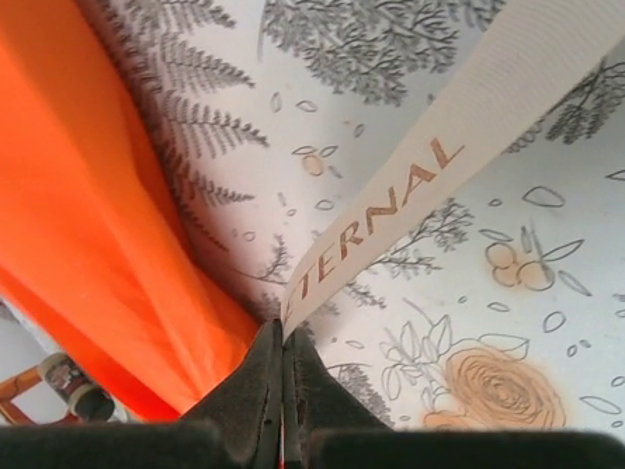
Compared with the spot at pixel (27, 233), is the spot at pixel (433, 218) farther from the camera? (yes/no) No
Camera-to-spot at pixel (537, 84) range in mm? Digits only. 109
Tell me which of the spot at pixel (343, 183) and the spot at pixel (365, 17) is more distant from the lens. spot at pixel (343, 183)
